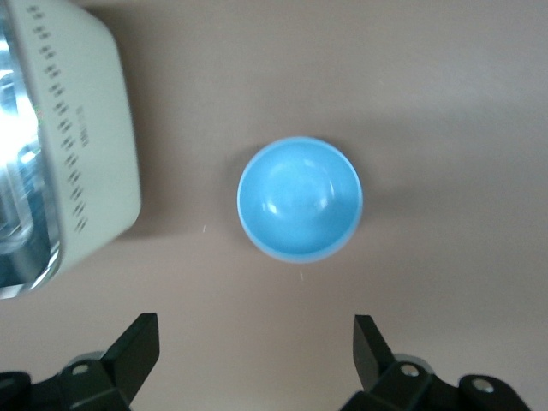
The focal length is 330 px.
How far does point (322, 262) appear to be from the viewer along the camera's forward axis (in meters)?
0.434

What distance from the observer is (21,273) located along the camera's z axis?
0.249m

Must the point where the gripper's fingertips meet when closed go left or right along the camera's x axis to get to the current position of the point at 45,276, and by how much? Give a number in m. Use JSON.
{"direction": "left", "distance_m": 0.167}

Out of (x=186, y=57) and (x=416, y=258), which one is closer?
(x=186, y=57)

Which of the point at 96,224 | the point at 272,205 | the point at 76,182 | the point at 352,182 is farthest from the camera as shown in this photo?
the point at 272,205

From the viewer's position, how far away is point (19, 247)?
0.801 ft

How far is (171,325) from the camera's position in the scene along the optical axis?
0.453 meters

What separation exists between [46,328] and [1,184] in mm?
310

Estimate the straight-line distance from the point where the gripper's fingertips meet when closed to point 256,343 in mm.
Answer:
320

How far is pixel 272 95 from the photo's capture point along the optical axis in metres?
0.388

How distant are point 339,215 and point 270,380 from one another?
0.266 meters

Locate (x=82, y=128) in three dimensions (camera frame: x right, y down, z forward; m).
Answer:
(-0.162, -0.068, 0.275)

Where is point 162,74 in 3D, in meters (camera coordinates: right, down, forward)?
(-0.133, -0.156, 0.383)

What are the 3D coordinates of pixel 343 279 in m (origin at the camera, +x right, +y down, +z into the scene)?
(0.089, 0.093, 0.438)

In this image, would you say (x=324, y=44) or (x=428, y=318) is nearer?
(x=324, y=44)

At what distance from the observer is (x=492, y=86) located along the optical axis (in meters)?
0.384

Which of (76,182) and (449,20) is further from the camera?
(449,20)

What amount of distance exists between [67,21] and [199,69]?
14.1 cm

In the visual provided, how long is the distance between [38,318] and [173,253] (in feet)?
0.708

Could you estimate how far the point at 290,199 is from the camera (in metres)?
0.395

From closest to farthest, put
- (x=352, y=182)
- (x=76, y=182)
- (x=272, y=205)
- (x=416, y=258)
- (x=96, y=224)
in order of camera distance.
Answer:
(x=76, y=182) < (x=96, y=224) < (x=352, y=182) < (x=272, y=205) < (x=416, y=258)

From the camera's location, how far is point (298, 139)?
0.359 m

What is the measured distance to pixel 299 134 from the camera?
39.9 cm

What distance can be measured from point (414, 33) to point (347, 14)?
8.0 centimetres

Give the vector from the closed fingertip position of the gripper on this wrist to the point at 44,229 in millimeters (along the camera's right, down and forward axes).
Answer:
(-161, -47, 78)

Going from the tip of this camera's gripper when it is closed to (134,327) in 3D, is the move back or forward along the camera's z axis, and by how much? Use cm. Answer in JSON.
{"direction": "back", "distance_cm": 3.1}

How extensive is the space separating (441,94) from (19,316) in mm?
618
